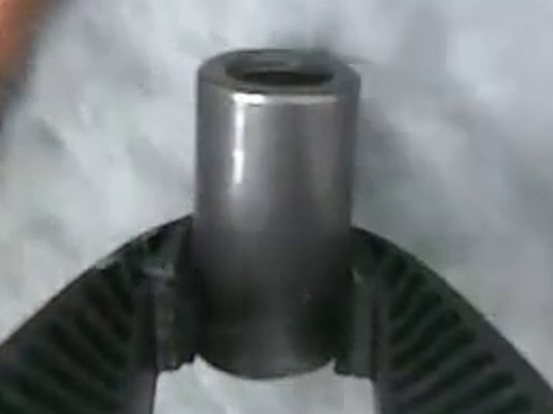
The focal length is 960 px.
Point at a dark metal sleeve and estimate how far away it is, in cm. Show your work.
Position in the image: (278, 195)
Edge pixels: (269, 377), (279, 50)
Apparent size = √((279 - 269)² + (377 - 50)²) = 327 px
Physical size ≈ 4.0 cm
Distance = focal length · physical size / apparent size = 960 · 4.0 / 327 = 11.7 cm
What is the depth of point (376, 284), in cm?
11.4
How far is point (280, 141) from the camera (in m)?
0.107
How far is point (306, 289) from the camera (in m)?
0.113
